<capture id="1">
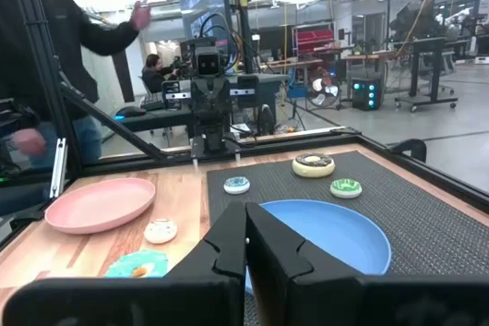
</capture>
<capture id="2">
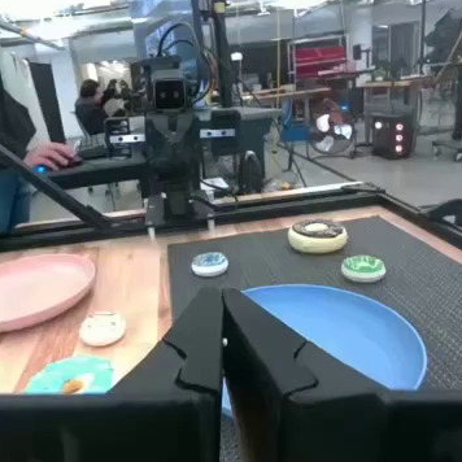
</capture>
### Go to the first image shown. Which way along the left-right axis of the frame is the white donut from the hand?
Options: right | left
left

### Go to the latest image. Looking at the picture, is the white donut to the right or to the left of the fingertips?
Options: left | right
left

